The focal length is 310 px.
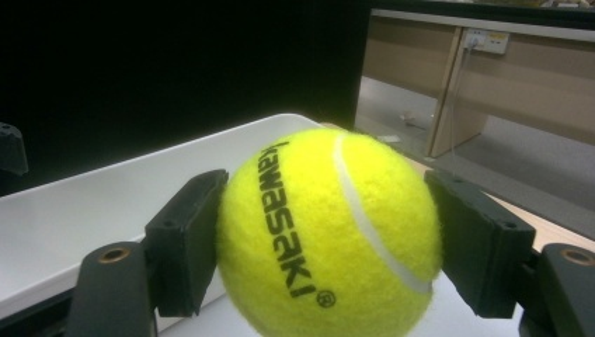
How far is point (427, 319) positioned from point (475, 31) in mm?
1532

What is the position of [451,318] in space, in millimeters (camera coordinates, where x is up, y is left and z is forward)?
(-113, -117, 229)

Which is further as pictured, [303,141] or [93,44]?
[93,44]

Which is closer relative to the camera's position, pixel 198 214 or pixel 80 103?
pixel 198 214

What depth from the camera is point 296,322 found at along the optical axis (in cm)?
7.0

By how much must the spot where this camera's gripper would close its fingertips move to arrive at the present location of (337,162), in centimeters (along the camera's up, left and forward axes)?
(1.0, -0.1, -3.8)

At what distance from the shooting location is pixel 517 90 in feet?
4.455

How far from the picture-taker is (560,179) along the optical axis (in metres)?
1.654

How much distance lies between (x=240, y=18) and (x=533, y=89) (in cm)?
126.7

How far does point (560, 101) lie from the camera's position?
4.150 feet

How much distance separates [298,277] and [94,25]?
3.248ft

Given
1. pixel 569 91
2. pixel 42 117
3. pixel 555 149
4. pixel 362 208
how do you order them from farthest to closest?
pixel 555 149 > pixel 569 91 > pixel 42 117 > pixel 362 208

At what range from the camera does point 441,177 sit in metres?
0.092

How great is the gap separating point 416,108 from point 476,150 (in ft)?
1.771

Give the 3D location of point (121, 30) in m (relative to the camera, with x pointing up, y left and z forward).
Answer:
(0.387, 0.487, 0.841)

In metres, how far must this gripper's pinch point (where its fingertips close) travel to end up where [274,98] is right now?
1.259

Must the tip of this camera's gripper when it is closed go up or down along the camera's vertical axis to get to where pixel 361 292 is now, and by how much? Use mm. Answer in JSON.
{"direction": "down", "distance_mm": 20}

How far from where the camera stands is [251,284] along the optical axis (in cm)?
7.4

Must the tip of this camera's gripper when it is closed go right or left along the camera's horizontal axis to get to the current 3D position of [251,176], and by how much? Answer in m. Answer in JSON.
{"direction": "left", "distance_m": 0.021}

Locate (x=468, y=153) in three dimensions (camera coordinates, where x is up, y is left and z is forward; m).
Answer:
(0.097, -1.063, 1.875)

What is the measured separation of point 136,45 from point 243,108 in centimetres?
45.1

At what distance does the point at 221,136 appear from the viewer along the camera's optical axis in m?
0.279

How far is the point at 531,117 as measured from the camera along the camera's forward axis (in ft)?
4.464

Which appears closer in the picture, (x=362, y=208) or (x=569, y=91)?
(x=362, y=208)

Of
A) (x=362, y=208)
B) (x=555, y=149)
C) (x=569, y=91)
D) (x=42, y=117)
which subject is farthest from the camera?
(x=555, y=149)

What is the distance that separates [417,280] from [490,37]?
1.626m

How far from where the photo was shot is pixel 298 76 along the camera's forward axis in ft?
4.445
